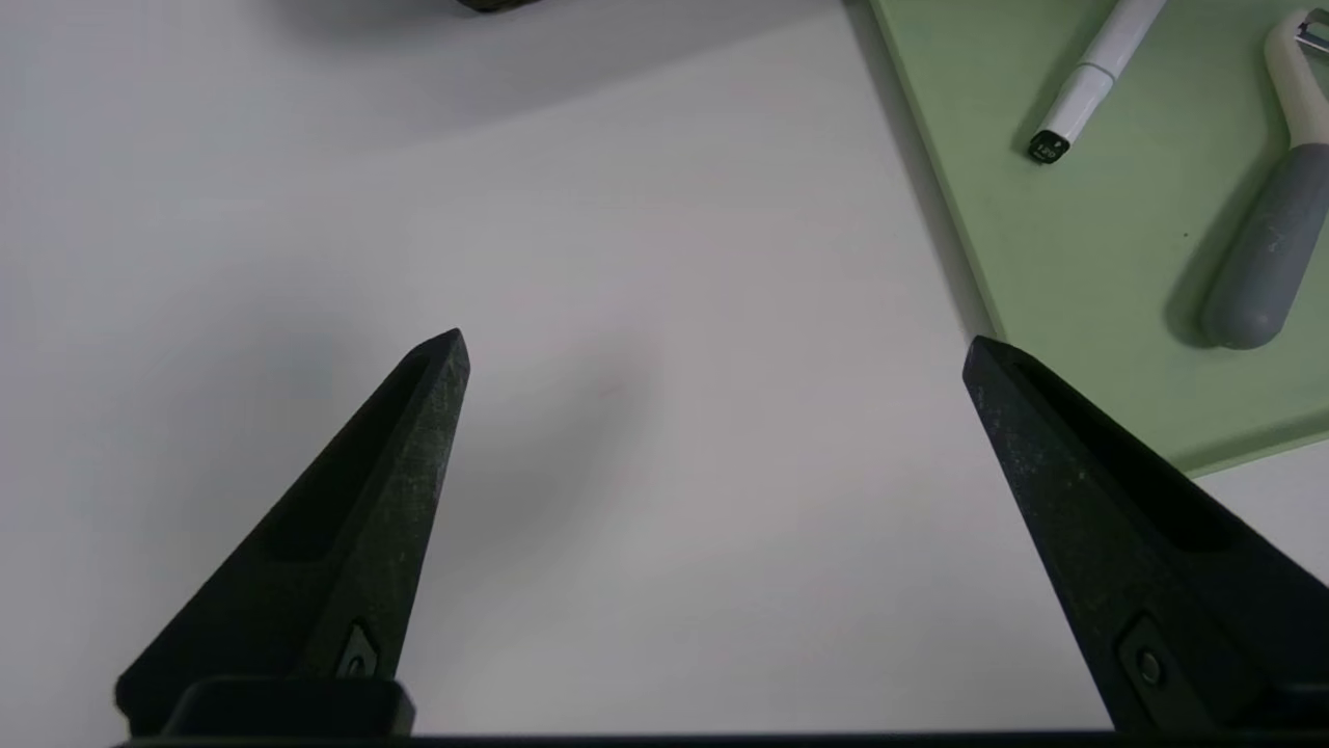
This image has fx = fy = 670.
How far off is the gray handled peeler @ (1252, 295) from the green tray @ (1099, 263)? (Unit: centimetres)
4.9 cm
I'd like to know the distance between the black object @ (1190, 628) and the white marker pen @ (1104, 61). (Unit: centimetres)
26.8 cm
